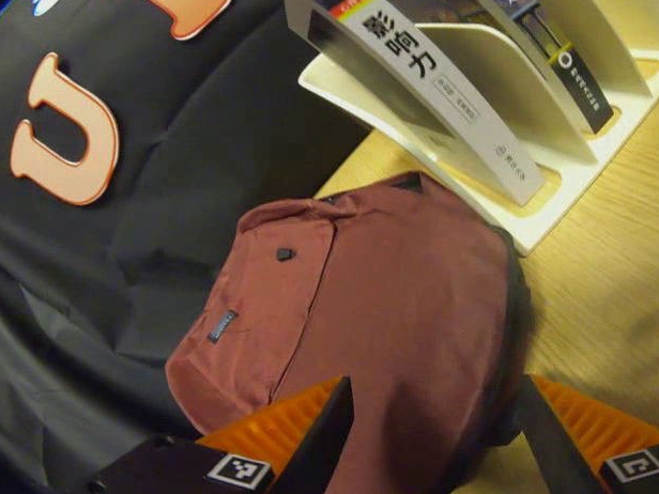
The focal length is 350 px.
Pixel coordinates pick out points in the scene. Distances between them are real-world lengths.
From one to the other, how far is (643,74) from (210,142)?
0.616 meters

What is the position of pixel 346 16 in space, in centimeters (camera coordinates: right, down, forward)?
(-0.2, -14.1, 14.8)

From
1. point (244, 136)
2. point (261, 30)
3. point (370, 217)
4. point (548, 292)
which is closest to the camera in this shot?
point (548, 292)

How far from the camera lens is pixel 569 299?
167 mm

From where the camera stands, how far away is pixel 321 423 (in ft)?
0.352

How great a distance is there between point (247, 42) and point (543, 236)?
544 mm

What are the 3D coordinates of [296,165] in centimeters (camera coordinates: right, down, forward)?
(-6.7, -17.4, 63.4)

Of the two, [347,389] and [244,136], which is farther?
[244,136]

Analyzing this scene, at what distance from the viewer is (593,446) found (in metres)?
0.062

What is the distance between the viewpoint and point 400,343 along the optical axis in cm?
20.0

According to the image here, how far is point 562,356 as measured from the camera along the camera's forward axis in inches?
6.01

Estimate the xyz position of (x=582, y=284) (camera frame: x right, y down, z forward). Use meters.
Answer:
(0.150, 0.027, 0.164)

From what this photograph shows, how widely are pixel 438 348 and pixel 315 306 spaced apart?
0.130 meters

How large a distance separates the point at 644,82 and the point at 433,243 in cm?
23.1

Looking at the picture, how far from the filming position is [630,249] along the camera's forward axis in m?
0.145

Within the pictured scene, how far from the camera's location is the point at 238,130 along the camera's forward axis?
0.556 metres

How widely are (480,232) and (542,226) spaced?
55 mm

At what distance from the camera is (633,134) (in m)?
0.171

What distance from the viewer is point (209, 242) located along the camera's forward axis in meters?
0.678

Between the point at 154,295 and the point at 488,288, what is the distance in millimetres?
696

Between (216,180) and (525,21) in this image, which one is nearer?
(525,21)

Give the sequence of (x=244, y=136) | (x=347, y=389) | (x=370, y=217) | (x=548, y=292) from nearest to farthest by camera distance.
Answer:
(x=347, y=389) < (x=548, y=292) < (x=370, y=217) < (x=244, y=136)

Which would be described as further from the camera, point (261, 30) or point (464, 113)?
point (261, 30)
